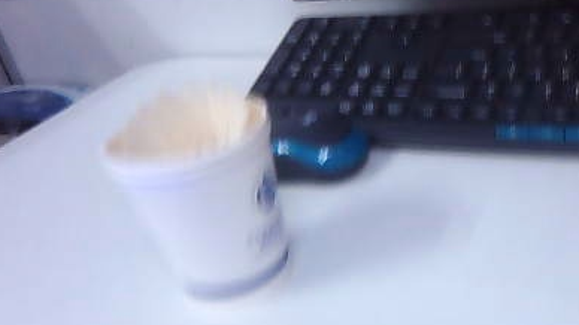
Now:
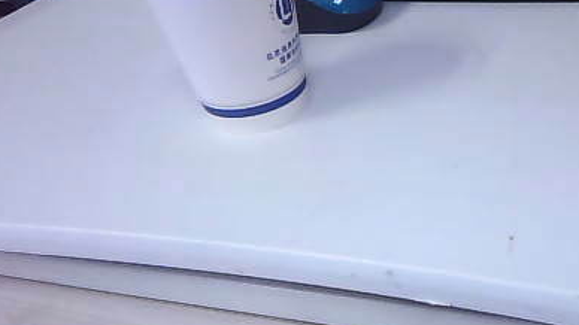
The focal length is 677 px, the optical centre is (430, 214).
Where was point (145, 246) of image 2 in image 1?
out of view
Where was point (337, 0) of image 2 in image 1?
[323, 158]
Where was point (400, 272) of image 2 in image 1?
out of view
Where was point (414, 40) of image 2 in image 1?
[399, 199]
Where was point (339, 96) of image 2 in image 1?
[322, 266]
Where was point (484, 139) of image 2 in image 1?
out of view
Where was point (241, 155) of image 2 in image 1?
out of view
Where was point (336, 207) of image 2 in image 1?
out of view
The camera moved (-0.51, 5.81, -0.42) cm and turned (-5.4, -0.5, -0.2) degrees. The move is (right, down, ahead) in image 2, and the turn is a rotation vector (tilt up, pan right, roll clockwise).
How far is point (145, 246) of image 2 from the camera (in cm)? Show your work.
Same point in image 1: out of view, so can't triangulate
Depth by eye ≈ 29.6 cm
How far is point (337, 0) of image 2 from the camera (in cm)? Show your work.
Same point in image 1: (323, 158)
Lens distortion: small
Corrected for the turn = (323, 158) rotated by (5.4, 0.5, 0.2) degrees = (328, 93)
Parallax in y = 93 - 0 = 93 px
Pixels from centre = 93 - 214 = -121 px
Depth = (focal length × move down - pixels from centre × move ahead) / parallax = (677 × 5.81 - (-121) × (-0.42)) / 93 = (3933.37 - 50.82) / 93 = 3882.55 / 93 = 41.7 cm
